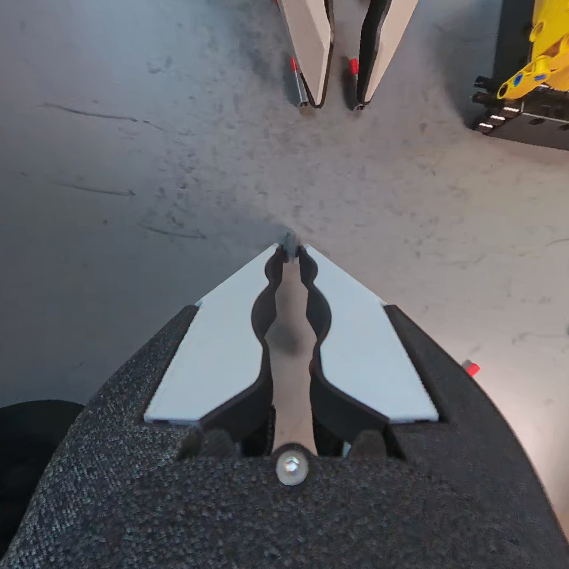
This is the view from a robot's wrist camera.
What is the depth value of the surface at x=208, y=120? Answer: Approximately 6 inches
What is the depth value of the surface at x=501, y=513? Answer: Approximately 2 inches
What is the depth value of the surface at x=542, y=531? Answer: Approximately 2 inches
What is the depth value of the surface at x=180, y=53? Answer: Approximately 6 inches
What is the depth value of the surface at x=10, y=482? Answer: Approximately 5 inches
